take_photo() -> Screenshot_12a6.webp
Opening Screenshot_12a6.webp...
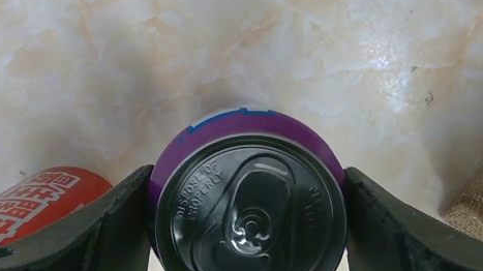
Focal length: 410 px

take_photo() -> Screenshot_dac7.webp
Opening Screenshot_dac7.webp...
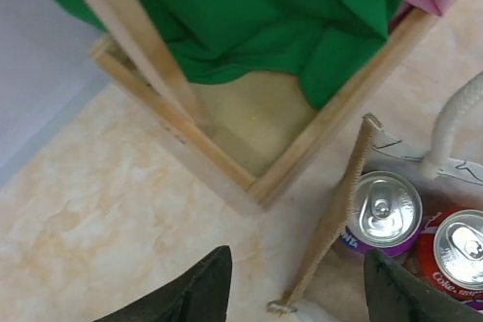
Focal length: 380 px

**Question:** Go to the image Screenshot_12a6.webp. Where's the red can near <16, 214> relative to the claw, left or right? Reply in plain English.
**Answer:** The red can near <16, 214>? left.

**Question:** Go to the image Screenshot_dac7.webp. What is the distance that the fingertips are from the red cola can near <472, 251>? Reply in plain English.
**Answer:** 16 cm.

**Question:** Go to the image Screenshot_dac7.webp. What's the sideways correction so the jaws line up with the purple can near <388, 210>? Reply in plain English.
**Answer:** 6 cm to the right, more or less.

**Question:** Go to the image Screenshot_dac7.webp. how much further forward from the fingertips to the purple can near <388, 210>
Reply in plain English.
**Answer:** 9 cm along the approach axis.

